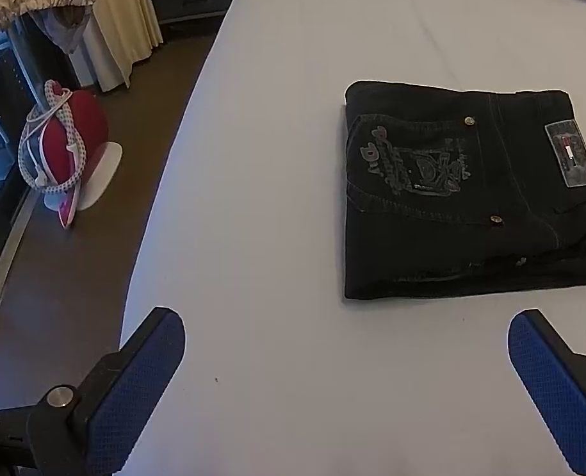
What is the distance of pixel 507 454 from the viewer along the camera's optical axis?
21.5cm

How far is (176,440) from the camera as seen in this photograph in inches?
10.11

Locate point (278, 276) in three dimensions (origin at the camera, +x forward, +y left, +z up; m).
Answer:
(0.329, 0.012, -0.032)

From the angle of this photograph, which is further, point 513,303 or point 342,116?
point 342,116

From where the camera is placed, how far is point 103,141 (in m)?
1.379

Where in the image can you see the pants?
[476,190]

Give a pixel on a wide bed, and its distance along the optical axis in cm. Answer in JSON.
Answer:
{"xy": [423, 428], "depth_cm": 24.0}

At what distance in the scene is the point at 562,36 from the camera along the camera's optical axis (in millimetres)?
534

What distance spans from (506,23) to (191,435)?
2.491ft

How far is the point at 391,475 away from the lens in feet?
0.736

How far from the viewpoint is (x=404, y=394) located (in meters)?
0.256

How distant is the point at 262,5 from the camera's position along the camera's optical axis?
659 mm

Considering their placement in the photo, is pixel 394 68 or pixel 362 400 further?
pixel 394 68

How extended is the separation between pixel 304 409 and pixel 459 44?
546 mm

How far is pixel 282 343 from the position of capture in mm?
294

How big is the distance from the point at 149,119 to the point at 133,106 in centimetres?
16.0

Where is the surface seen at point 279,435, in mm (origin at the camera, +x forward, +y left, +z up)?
(253, 13, -138)

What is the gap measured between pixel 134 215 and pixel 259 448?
3.552ft

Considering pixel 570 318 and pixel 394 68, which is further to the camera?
pixel 394 68
